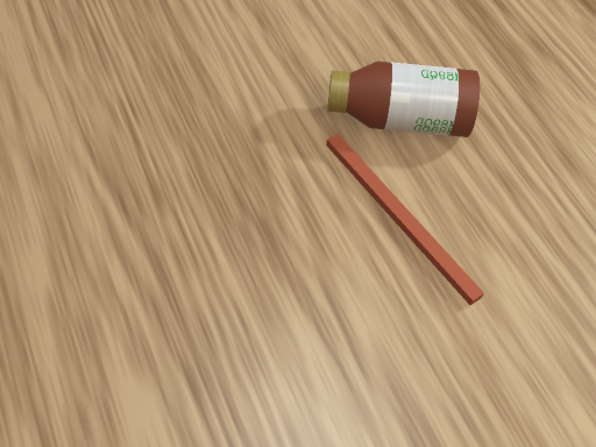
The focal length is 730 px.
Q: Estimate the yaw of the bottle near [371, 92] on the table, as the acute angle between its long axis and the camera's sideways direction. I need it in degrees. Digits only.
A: 4
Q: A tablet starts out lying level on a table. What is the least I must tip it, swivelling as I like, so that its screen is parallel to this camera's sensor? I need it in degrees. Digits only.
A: 33
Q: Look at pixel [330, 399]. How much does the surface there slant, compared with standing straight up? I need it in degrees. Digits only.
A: 90
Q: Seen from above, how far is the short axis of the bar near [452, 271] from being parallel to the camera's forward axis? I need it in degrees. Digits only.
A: 55
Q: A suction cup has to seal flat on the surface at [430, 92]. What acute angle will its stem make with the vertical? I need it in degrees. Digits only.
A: 31
